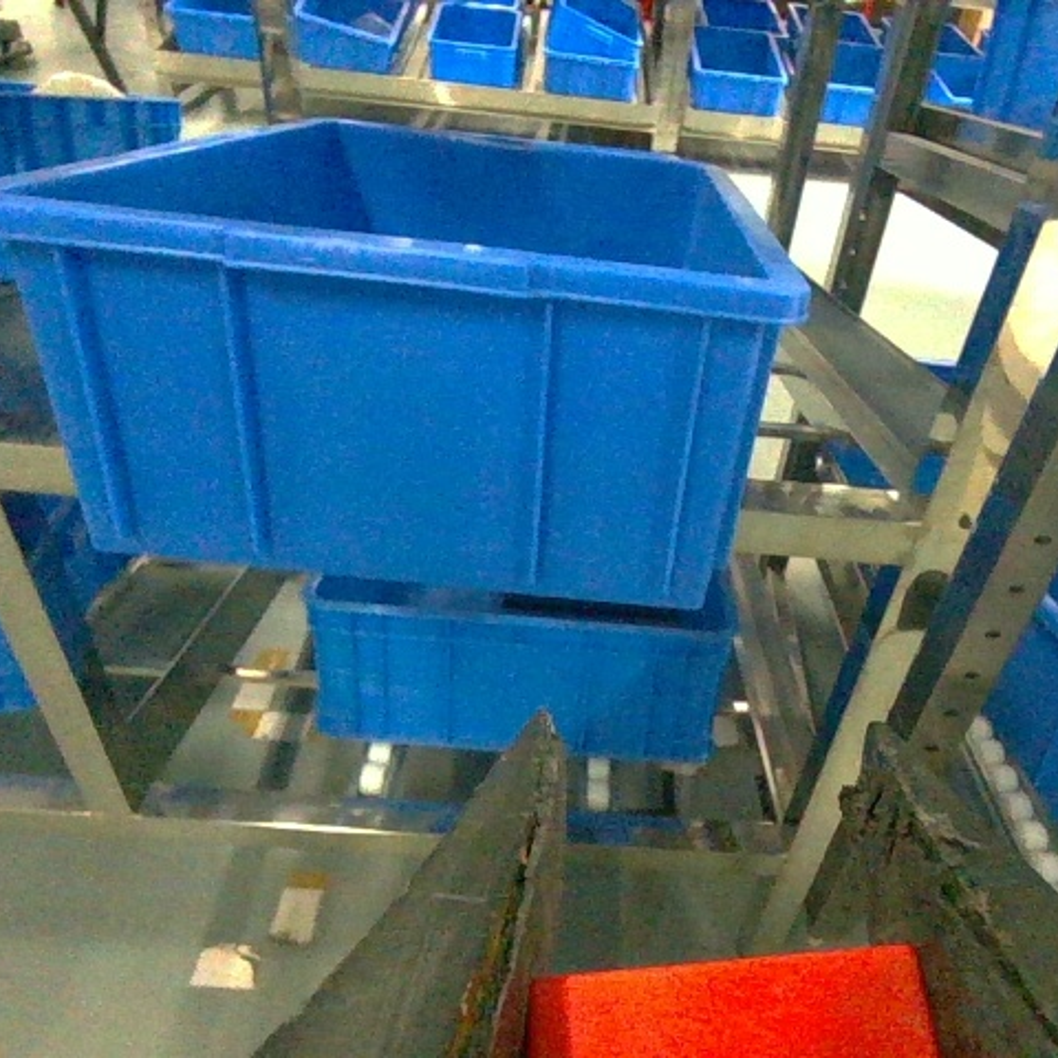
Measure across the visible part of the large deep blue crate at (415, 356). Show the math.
Real size ~ 32.1 cm
Endpoints: (29, 316), (761, 392)
Size in pixels = sqrt((761 - 29)**2 + (392 - 316)**2) = 736 px
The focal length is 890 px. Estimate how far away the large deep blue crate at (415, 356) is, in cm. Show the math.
Distance from the camera = focal length * real size / size in pixels = 890 * 32.1 / 736 = 38.8 cm
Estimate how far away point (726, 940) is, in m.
1.06
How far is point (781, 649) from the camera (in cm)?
110.6
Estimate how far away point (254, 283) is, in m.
0.36
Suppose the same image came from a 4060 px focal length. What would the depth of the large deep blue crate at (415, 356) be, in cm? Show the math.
Distance from the camera = focal length * real size / size in pixels = 4060 * 32.1 / 736 = 177.1 cm
